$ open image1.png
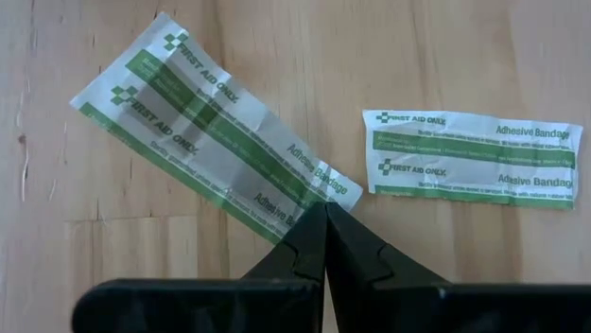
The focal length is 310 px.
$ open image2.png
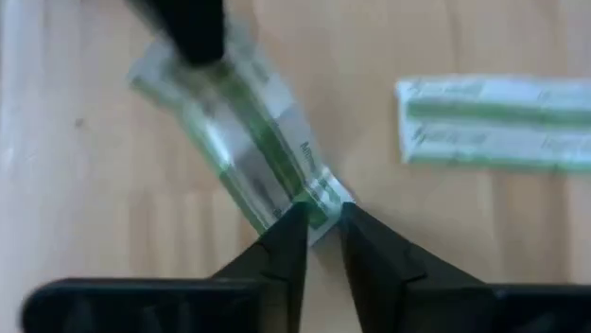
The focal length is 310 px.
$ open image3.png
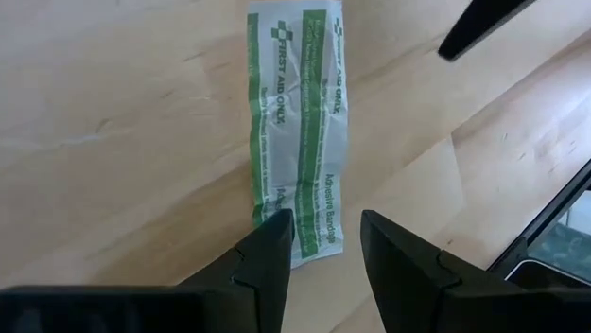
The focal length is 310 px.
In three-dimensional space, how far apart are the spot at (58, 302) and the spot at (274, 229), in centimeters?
5 centimeters.
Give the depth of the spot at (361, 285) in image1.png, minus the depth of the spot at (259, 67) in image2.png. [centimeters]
-3 centimeters.
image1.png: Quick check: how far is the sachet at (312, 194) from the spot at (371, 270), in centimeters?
6 centimeters.
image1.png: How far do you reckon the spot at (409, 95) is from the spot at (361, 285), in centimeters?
9 centimeters.
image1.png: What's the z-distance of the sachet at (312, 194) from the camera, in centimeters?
12 centimeters.
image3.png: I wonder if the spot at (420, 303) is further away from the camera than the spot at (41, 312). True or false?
True.
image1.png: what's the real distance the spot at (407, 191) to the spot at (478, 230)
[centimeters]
3 centimeters.
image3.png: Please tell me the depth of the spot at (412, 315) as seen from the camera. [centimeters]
7 centimeters.
